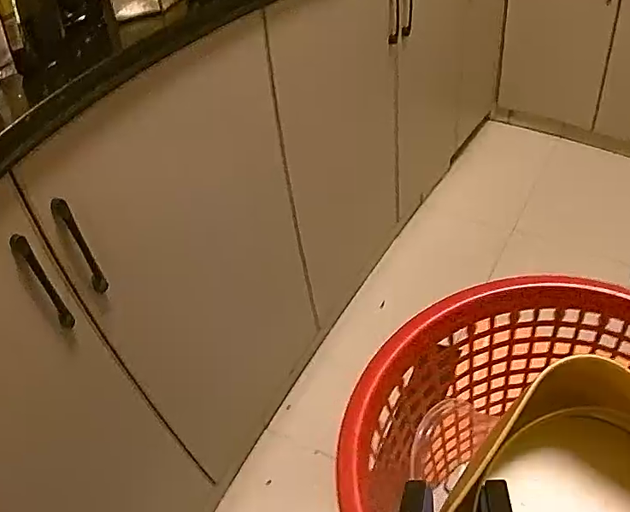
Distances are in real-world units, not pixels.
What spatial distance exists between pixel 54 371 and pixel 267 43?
1.603 ft

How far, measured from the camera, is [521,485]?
10.8 centimetres

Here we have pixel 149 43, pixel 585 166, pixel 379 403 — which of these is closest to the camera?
pixel 379 403

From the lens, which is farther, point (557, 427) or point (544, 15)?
point (544, 15)

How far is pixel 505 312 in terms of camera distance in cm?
25.7

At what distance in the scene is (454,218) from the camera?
141.4cm

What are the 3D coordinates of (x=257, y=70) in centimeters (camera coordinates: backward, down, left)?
(-69.2, -25.5, 8.9)

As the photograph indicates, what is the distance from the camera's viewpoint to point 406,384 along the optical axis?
0.799 ft

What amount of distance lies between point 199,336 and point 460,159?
1148mm

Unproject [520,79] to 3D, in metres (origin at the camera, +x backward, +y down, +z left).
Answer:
(-1.639, -0.631, -0.657)

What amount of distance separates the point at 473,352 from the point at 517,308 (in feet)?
0.11

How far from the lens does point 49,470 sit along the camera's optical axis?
53.1 cm

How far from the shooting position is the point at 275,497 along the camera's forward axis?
2.998ft

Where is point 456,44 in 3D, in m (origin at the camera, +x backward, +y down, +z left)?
(-1.282, -0.574, -0.337)

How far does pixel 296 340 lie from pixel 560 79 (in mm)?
1239

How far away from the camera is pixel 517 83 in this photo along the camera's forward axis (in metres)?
1.65

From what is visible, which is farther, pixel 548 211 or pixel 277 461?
pixel 548 211

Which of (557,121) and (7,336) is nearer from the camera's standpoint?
(7,336)

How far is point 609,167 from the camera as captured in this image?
5.007ft

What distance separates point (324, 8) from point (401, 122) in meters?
0.44

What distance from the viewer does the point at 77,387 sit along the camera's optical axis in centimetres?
55.9

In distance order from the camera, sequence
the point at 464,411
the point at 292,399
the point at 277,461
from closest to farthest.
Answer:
the point at 464,411 < the point at 277,461 < the point at 292,399

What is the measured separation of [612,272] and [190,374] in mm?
1049
